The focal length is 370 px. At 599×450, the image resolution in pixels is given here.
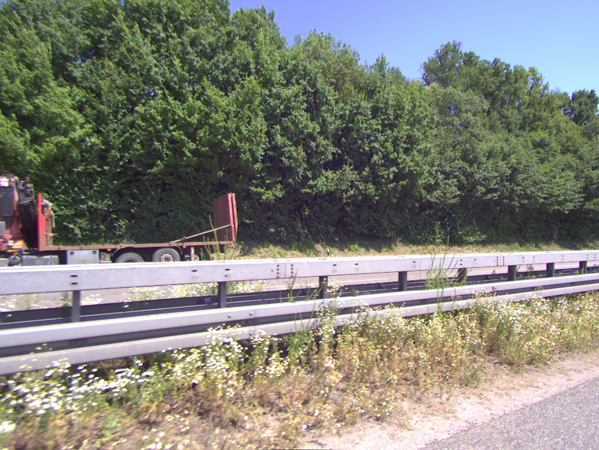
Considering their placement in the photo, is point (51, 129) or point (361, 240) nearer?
point (51, 129)

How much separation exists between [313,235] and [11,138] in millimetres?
20371

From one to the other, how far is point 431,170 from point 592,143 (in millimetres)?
32709

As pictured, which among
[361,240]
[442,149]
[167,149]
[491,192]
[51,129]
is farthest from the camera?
[491,192]

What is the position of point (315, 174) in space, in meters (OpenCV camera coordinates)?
(1.24, -3.72, 28.18)

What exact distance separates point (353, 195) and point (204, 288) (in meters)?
25.8

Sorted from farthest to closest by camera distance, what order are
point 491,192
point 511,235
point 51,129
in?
1. point 511,235
2. point 491,192
3. point 51,129

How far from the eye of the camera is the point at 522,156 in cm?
4209

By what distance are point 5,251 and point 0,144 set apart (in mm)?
9554

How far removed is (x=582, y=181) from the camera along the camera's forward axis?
4719 cm

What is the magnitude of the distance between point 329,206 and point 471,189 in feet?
54.4

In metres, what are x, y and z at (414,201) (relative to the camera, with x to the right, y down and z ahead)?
(10.96, -2.18, 34.95)

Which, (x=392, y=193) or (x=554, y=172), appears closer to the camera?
(x=392, y=193)

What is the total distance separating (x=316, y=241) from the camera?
30627 millimetres

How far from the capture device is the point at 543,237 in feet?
160

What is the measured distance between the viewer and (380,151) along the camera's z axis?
30626mm

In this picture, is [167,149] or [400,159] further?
[400,159]

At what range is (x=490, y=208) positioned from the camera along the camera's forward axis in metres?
40.6

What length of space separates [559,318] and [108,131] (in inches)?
908

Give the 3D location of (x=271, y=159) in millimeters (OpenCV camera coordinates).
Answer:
(-2126, -4892, 28719)

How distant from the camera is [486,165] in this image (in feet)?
120

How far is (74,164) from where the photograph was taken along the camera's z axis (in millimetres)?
21129

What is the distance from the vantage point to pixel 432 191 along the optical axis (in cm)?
3421
